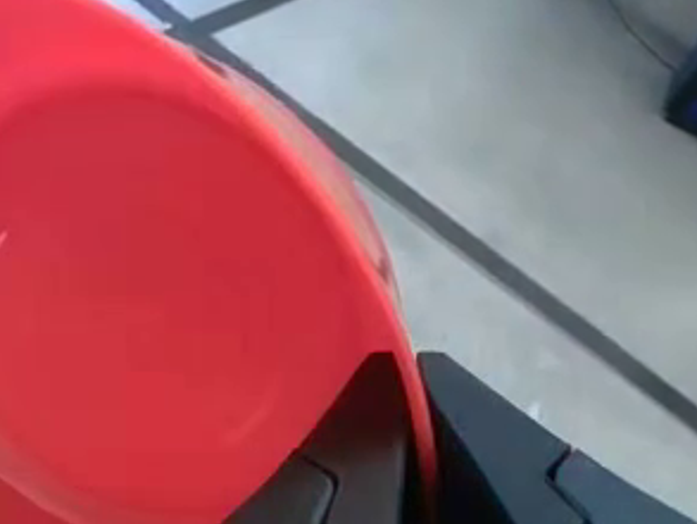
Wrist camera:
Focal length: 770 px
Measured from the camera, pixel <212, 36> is 2.14 meters away.
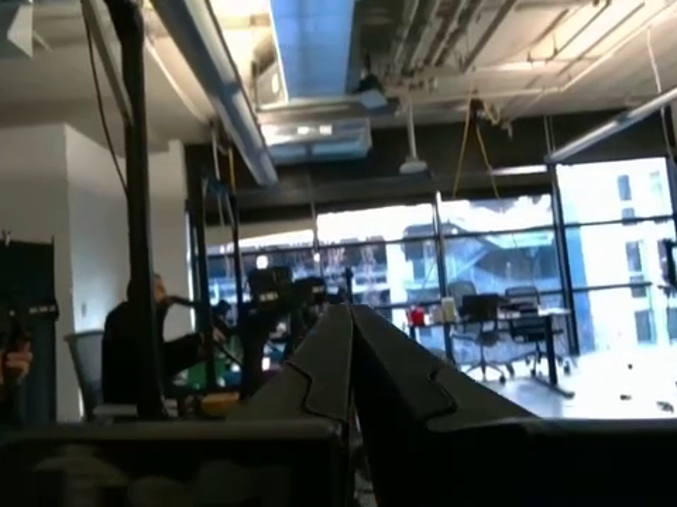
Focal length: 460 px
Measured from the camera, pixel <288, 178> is 5.36 meters away.
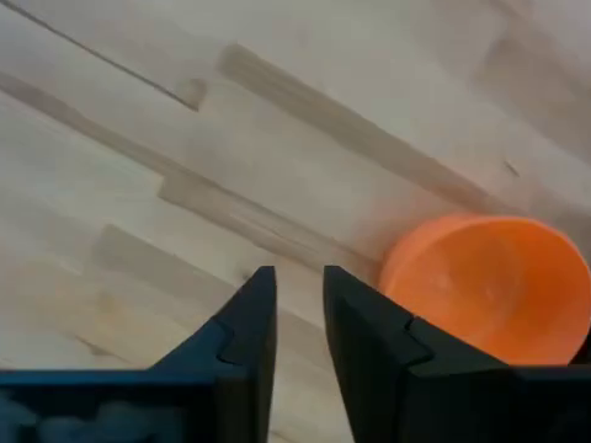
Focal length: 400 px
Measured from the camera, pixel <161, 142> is 0.23 meters away.
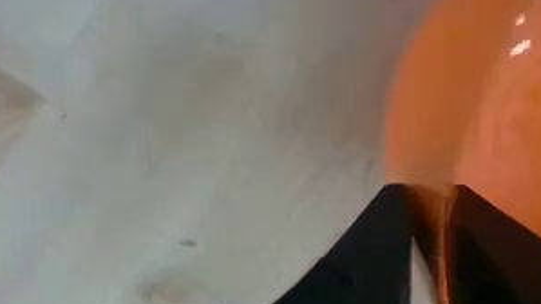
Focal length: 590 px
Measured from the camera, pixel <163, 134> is 0.17 meters away.
